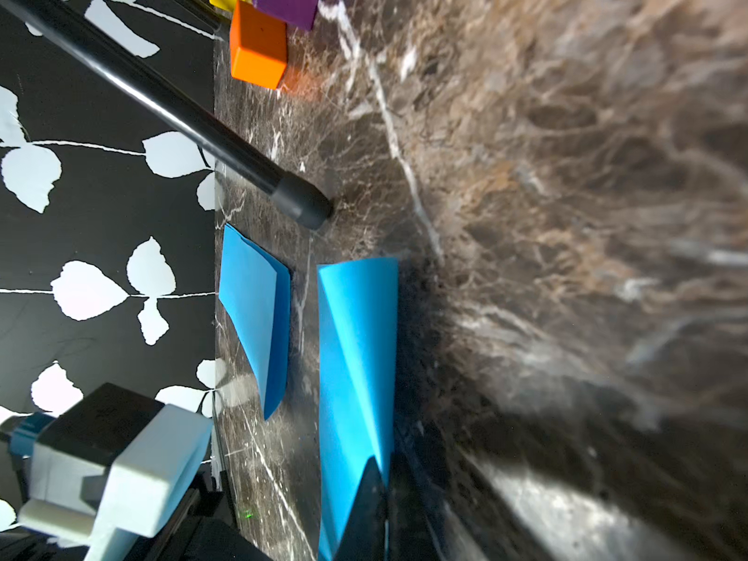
[request] Sideways, where's the orange block compared to the fingertips, in m?
[reply] It's 0.077 m left.
[request] How far ahead of your fingertips is the orange block, counting only the way the gripper faces, in m?
[reply] That'd be 0.171 m.
[request] For the orange block, give the up-or-down offset from the gripper's boresight in the wrist image. Measure in m.
[reply] Should be 0.133 m up.
